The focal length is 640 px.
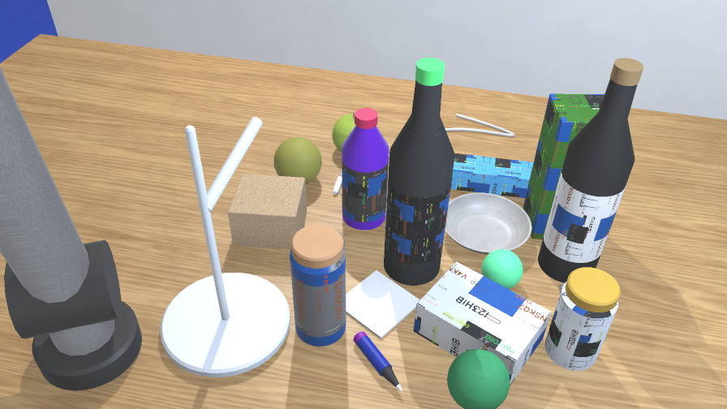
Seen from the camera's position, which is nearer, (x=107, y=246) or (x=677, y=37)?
(x=107, y=246)

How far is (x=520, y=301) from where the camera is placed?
29.77 inches

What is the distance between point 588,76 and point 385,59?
39.7cm

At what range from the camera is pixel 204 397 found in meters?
0.711

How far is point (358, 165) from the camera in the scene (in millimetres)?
848

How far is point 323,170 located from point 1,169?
57.5 centimetres

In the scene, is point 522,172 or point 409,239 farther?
point 522,172

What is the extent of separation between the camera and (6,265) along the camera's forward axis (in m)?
0.652

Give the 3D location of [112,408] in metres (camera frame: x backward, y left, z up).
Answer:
(-0.699, 0.273, -0.222)

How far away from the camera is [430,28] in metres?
1.244

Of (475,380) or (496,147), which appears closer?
(475,380)

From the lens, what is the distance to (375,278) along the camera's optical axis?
84.6 cm

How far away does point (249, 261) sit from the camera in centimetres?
87.1

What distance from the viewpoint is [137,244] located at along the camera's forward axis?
89.2cm

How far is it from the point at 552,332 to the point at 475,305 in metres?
0.092

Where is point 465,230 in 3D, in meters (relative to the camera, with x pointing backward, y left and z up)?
(-0.920, -0.146, -0.037)

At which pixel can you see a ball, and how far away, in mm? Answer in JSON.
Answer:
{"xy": [503, 268], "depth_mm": 806}

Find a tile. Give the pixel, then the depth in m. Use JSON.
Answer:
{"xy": [379, 303], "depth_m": 0.813}

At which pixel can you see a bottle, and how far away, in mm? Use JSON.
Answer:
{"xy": [364, 173], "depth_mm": 855}

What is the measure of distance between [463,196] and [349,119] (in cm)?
22.5
